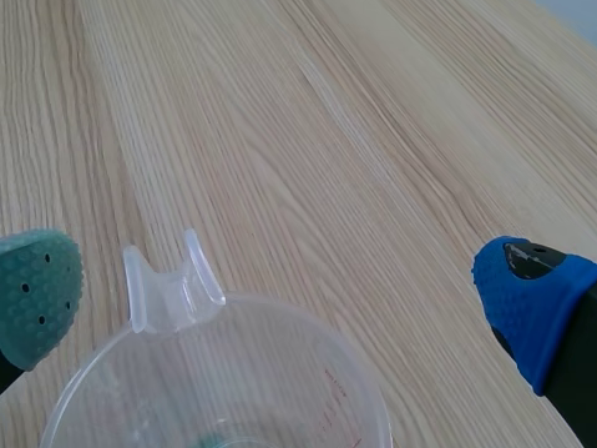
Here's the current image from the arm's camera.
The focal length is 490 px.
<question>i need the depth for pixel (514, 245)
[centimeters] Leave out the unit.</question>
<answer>10.0</answer>
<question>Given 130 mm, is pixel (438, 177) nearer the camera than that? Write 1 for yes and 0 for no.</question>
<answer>0</answer>
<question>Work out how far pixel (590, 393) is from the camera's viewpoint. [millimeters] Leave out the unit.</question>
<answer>80</answer>
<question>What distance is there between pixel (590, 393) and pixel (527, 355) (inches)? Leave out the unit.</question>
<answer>0.6</answer>
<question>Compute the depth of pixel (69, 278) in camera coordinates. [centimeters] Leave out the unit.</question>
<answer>10.5</answer>
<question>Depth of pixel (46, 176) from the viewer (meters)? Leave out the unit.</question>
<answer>0.309</answer>
